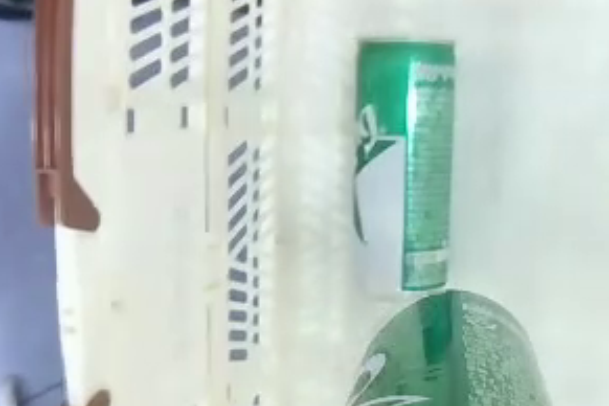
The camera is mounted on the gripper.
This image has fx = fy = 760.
[request] How wide do my fingers need to spread to hold the can at pixel <407, 76>?
[reply] 1.9 inches
[request] wondering how long the can at pixel <407, 76> is
[reply] 4.9 inches
